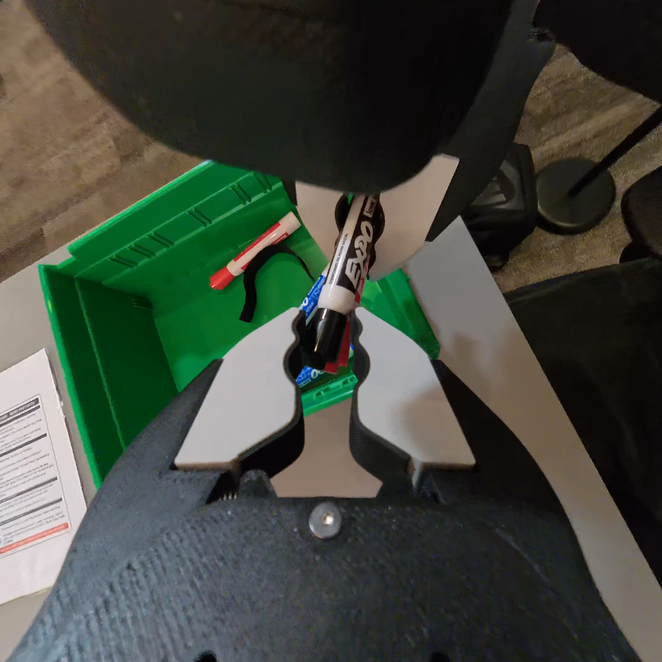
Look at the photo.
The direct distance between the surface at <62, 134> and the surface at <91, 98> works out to 227mm.
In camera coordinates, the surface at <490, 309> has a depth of 268mm.
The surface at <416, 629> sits 39mm from the camera.
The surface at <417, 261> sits 286mm from the camera.
